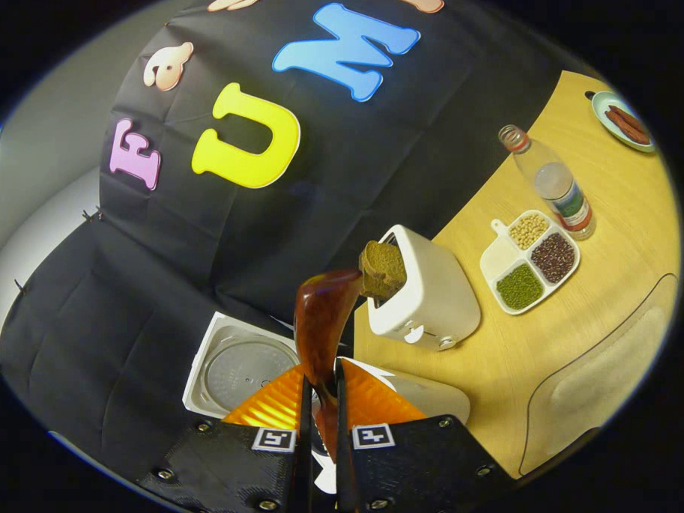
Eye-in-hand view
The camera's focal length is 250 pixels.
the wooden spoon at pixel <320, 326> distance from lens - 10 cm
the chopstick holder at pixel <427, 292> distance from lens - 33 cm
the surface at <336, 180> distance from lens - 67 cm
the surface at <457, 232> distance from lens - 57 cm
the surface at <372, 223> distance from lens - 75 cm
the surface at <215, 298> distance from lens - 102 cm
